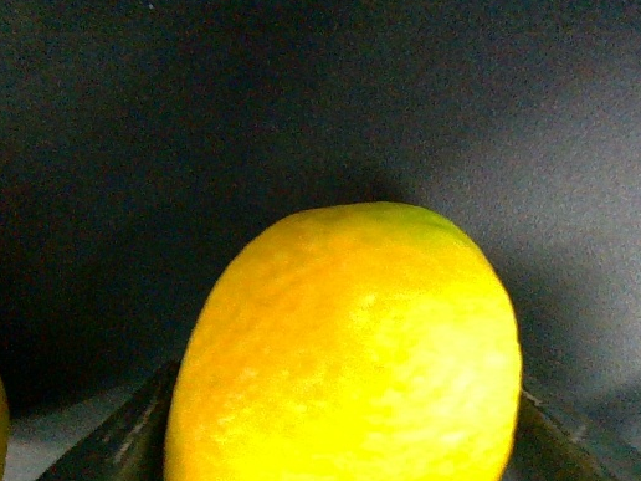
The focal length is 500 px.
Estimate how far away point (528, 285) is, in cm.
11.0
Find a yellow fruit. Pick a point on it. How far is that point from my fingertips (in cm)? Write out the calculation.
Where the fingertips would meet: pixel (333, 382), depth ~ 10.0 cm
Yellow fruit: pixel (342, 423), depth ~ 6.6 cm
Ahead = object depth - fingertip depth = 6.6 - 10.0 = -3.4 cm
Right of the fingertips ~ -0.1 cm
Down from the fingertips ~ -0.2 cm
Total distance = sqrt(ahead**2 + right**2 + down**2) = sqrt((-3.4)**2 + (-0.1)**2 + (-0.2)**2) = 3.4 cm
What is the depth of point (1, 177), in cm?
13.4
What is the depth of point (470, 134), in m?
0.11
